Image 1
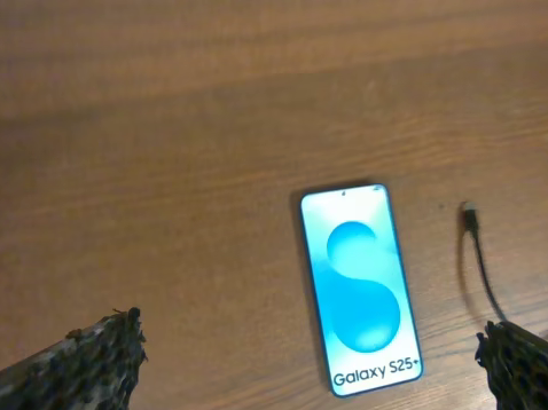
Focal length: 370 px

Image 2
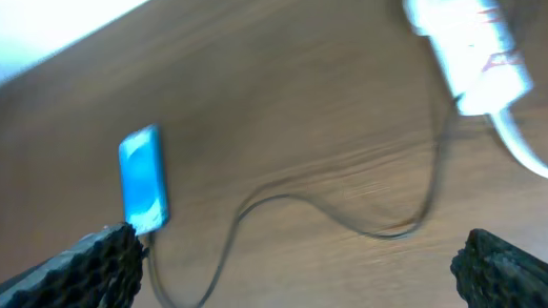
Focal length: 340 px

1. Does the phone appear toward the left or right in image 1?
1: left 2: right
2: right
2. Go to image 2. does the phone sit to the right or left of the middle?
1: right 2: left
2: left
